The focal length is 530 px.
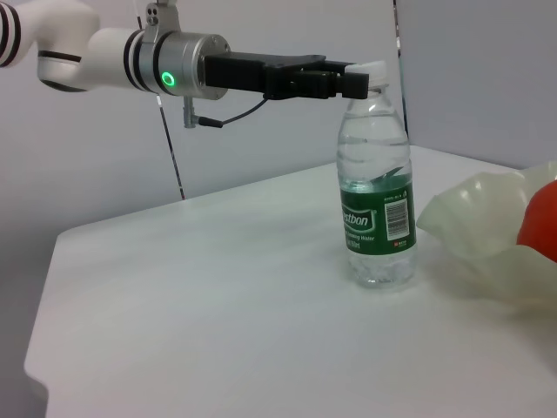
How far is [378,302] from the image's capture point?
1.416 feet

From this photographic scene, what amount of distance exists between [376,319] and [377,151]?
12.9 centimetres

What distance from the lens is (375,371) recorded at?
347 millimetres

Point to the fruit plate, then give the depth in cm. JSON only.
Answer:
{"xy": [488, 236], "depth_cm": 48.1}

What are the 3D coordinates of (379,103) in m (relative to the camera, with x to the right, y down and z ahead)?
(0.072, -0.081, 0.399)

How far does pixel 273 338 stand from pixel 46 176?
52.8 cm

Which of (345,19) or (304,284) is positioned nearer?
(304,284)

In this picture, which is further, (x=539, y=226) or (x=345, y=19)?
(x=345, y=19)

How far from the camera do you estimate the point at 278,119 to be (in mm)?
862

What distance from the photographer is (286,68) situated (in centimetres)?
41.0

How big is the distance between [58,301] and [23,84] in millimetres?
363

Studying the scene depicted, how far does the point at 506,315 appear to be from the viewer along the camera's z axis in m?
0.38

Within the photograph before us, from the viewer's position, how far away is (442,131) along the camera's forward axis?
82.5 cm

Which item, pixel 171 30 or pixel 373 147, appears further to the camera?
pixel 171 30

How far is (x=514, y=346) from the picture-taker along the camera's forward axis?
0.35 metres

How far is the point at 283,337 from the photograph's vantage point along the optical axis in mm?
405

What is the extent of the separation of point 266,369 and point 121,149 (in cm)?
53.9

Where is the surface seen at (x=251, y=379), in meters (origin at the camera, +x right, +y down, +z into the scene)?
(-0.023, 0.115, 0.361)
